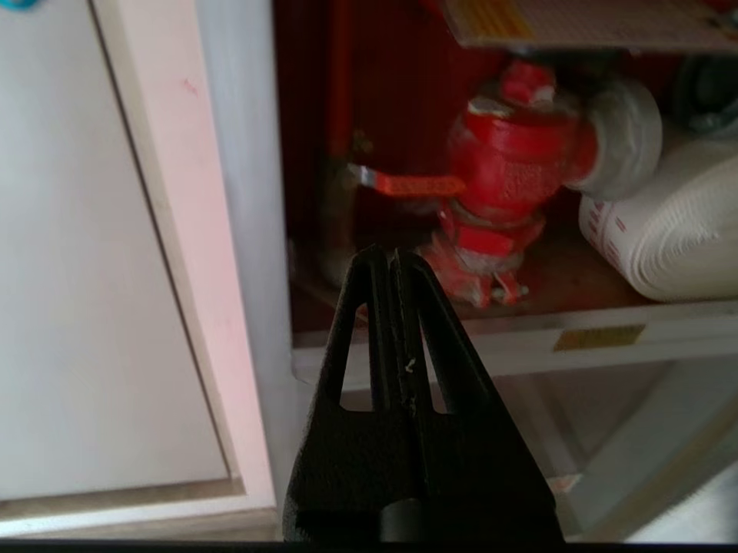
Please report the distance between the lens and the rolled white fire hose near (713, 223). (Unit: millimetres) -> 482 millimetres
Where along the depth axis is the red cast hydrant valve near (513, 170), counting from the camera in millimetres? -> 411 millimetres
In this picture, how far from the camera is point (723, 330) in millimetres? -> 562 millimetres
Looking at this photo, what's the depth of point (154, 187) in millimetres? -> 572 millimetres
